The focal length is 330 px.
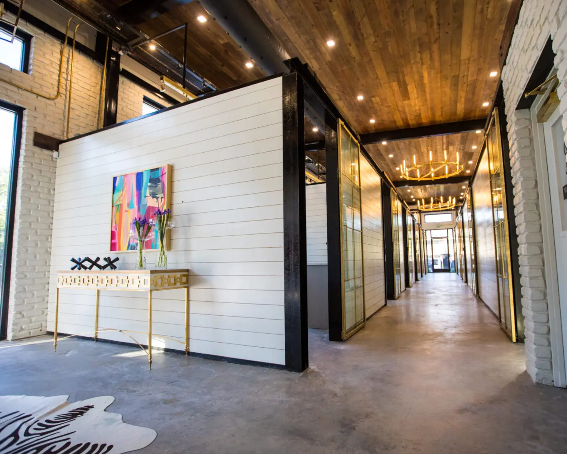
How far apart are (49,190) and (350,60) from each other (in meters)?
5.06

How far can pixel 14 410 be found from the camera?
231 centimetres

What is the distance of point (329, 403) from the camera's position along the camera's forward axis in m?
2.37

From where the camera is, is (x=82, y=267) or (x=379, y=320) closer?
(x=82, y=267)

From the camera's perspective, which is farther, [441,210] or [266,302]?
[441,210]

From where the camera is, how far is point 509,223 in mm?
3977

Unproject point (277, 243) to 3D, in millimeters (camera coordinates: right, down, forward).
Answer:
(-56, 160, 3256)

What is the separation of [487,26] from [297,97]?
3108 millimetres

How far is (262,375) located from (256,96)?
2.81 metres

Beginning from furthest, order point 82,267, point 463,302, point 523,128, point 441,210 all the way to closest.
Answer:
point 441,210 → point 463,302 → point 82,267 → point 523,128

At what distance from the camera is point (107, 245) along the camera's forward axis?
448 centimetres

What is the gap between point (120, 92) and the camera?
19.5 ft

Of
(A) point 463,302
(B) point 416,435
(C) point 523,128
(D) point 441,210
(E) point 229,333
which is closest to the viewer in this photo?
(B) point 416,435

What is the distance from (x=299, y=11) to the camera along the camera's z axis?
4.17 metres

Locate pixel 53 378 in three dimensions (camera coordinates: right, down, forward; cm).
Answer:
(-208, 137, 296)

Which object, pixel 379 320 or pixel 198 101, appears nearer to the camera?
pixel 198 101

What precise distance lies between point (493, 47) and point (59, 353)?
707 cm

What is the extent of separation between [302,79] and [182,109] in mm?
1573

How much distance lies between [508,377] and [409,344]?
128cm

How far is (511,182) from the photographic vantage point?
3.93 m

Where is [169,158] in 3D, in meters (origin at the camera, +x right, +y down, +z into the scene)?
(-1.41, -0.84, 4.06)

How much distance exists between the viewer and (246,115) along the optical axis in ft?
11.8

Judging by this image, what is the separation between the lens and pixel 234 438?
6.26ft
